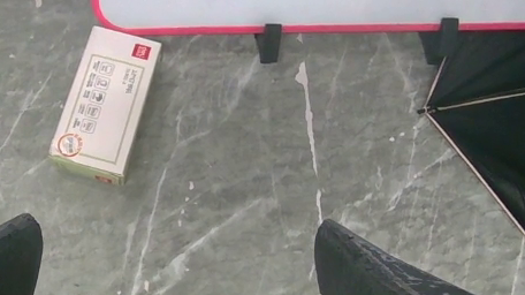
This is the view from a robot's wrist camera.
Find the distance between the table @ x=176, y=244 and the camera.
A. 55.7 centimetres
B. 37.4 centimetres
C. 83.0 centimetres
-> B.
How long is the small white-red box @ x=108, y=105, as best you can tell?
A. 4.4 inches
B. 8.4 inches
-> A.
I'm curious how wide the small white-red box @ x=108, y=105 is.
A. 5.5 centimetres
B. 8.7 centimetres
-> A.
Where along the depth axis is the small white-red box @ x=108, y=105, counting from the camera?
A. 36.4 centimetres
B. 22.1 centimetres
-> A.
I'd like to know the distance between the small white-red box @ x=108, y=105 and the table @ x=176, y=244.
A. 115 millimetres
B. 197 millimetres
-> A.
